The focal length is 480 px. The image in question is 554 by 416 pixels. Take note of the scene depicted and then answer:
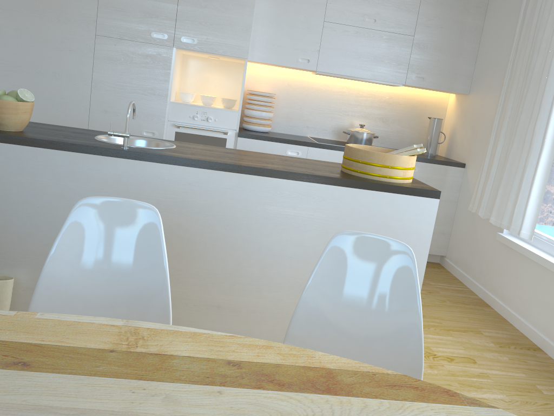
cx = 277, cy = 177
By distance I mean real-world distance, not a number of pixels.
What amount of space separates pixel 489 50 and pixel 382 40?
897 mm

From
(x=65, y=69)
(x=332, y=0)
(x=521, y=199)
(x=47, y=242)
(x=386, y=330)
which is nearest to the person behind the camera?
(x=386, y=330)

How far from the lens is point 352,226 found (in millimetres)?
2306

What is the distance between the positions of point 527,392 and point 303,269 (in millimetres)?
1318

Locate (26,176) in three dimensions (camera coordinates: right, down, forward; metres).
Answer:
(-1.12, 0.00, 2.13)

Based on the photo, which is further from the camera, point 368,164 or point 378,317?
point 368,164

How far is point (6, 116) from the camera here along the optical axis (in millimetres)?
2156

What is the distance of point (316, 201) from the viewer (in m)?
2.27

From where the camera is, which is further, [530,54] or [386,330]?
[530,54]

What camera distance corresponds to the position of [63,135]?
7.59ft

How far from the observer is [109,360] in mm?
943

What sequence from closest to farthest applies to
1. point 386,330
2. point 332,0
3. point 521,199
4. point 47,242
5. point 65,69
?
point 386,330 → point 47,242 → point 521,199 → point 65,69 → point 332,0

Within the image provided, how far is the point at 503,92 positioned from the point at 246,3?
209cm

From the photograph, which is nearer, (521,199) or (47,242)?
(47,242)

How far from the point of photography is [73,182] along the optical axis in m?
2.16

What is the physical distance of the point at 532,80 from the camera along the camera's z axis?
323 cm

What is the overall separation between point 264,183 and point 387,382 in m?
1.32

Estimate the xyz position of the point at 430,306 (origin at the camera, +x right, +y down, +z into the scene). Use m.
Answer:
(1.08, 0.91, 3.36)

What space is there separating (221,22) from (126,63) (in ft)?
2.70

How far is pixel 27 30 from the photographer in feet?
12.1

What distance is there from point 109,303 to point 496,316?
2850 millimetres

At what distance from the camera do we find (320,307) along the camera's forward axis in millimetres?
1517

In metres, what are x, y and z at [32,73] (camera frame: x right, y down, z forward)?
(-1.92, -0.82, 3.75)
